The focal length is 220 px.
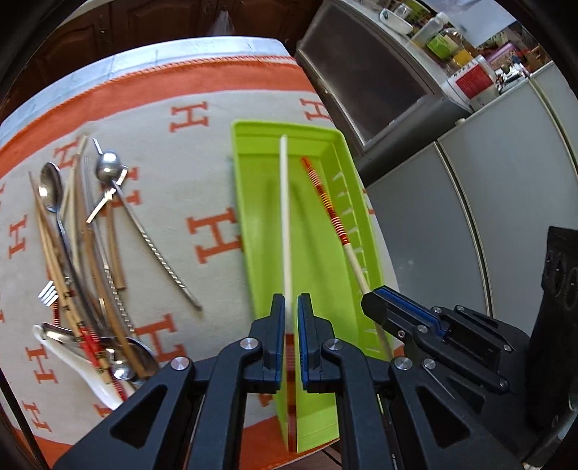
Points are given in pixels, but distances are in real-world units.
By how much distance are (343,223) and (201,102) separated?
22.2cm

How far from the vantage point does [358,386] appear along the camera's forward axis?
5.7 centimetres

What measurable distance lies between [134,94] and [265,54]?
22.6 centimetres

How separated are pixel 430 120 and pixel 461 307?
0.506 metres

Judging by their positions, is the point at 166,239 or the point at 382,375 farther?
the point at 166,239

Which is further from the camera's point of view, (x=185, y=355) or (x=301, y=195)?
(x=301, y=195)

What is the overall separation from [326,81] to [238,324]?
2.580ft

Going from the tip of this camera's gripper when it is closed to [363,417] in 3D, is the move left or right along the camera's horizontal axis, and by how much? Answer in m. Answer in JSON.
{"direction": "right", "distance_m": 0.021}

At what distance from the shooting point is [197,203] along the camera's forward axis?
0.628 feet

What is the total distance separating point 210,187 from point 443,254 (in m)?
0.558

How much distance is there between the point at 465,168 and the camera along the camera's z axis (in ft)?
1.186

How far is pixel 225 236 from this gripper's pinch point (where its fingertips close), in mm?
95

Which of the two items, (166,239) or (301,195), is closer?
(166,239)

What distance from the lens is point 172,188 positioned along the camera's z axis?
186 mm

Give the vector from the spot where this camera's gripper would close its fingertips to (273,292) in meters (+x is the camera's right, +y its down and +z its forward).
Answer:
(-0.012, 0.007, 0.065)

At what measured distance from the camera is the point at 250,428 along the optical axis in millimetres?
157

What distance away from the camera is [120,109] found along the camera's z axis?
0.580 feet

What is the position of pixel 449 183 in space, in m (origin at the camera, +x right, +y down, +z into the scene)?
(0.384, -0.146, 0.413)

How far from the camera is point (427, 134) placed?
44.7 centimetres

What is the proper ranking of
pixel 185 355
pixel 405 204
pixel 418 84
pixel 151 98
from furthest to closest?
1. pixel 405 204
2. pixel 418 84
3. pixel 151 98
4. pixel 185 355

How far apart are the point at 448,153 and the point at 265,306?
0.519 meters

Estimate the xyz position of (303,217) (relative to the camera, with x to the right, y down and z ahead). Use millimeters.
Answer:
(16, -28, 222)

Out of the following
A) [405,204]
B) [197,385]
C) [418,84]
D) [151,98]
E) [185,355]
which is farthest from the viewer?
[405,204]

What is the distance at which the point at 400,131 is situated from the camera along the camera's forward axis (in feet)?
1.566

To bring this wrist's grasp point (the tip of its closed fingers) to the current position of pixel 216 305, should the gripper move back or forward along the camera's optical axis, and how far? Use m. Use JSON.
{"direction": "forward", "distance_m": 0.048}

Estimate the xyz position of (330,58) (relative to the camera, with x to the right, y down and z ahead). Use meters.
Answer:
(0.146, -0.638, 0.547)

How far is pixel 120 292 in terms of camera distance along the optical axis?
0.494ft
